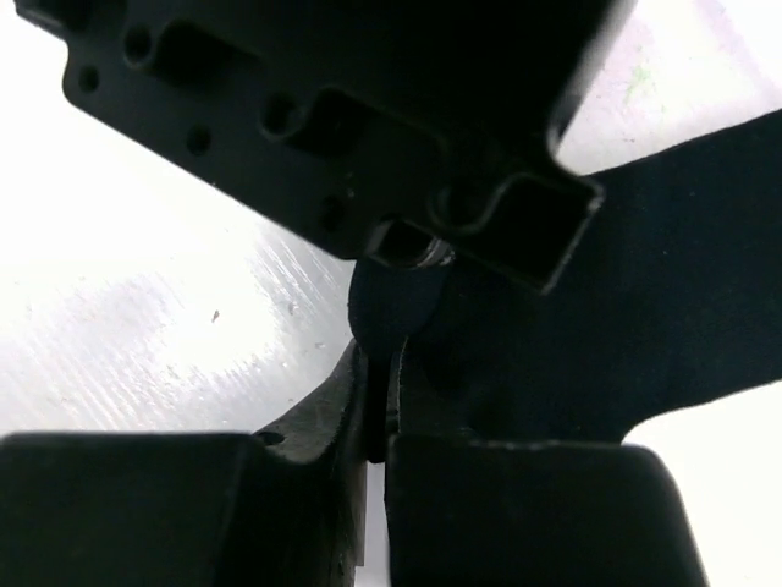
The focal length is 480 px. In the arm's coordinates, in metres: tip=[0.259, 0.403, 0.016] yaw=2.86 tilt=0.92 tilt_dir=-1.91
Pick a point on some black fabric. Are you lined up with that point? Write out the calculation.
Black fabric: at (661, 318)
Going straight down, the gripper lands at: (383, 349)
Error right in the image: about 0.093 m
Error up in the image: about 0.010 m
Image right, in the arm's axes = (cos(yaw), sin(yaw)) = (cos(2.86), sin(2.86)) = (-0.961, 0.278)
Image up, in the arm's axes = (-sin(yaw), cos(yaw)) = (-0.278, -0.961)
Move = error right * image right + error up * image up = 0.093 * (-0.961, 0.278) + 0.010 * (-0.278, -0.961) = (-0.092, 0.016) m
Target = tip + move = (0.259, 0.403) + (-0.092, 0.016) = (0.167, 0.419) m
Length of the move = sqrt((-0.092)^2 + 0.016^2) = 0.093 m
Lined up (within 0.02 m)? 0.093 >= 0.02, so no
